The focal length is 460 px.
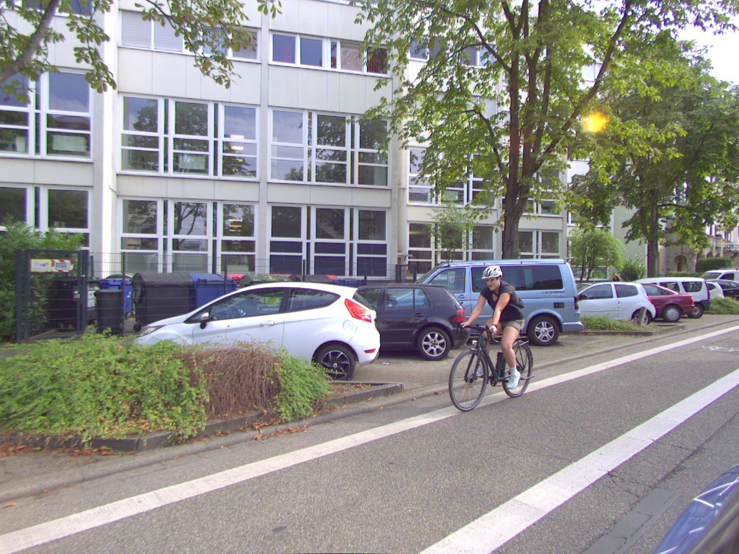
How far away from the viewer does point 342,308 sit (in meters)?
6.68

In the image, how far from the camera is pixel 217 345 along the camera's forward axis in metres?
6.56

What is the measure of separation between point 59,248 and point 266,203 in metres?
7.88

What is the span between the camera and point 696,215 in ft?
77.0

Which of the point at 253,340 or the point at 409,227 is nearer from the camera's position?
the point at 253,340

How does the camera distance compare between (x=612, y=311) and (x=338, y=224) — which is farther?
(x=338, y=224)

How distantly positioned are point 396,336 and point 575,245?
26.3 meters

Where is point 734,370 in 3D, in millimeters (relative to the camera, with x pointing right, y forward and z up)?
(5904, 7857, -1456)

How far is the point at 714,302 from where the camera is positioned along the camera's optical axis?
19.6 metres

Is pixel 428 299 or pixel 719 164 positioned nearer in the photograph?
pixel 428 299

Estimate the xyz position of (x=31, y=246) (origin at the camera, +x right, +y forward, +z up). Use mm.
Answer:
(-7718, 9977, 672)

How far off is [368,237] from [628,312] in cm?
958

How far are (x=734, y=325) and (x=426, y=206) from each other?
13088mm

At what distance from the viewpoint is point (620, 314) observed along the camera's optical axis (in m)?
15.5

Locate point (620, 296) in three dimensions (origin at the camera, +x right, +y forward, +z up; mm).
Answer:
(8155, 15503, -590)

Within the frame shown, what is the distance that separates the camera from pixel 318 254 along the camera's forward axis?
728 inches

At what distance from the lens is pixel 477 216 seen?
68.8 feet

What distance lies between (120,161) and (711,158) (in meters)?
24.5

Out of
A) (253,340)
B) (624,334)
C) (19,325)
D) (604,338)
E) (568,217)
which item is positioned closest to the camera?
(253,340)

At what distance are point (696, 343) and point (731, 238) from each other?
57.4 meters

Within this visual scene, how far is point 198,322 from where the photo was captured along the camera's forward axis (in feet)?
21.7

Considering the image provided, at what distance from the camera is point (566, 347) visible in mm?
9994

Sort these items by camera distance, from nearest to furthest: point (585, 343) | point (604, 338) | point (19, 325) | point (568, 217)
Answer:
point (19, 325) → point (585, 343) → point (604, 338) → point (568, 217)
